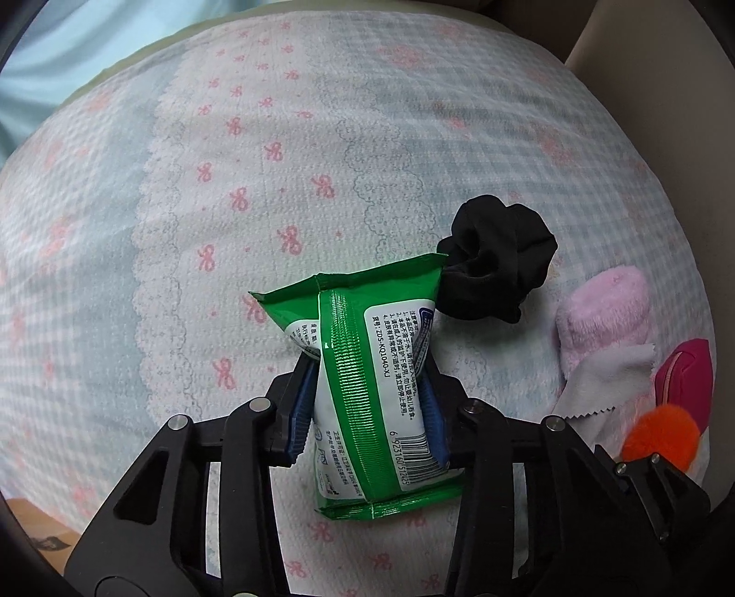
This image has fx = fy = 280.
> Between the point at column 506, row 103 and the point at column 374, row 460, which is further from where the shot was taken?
The point at column 506, row 103
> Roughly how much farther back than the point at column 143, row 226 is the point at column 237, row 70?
0.046 m
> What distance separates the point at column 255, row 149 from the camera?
0.144 m
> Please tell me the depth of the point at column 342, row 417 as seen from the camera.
0.082 m
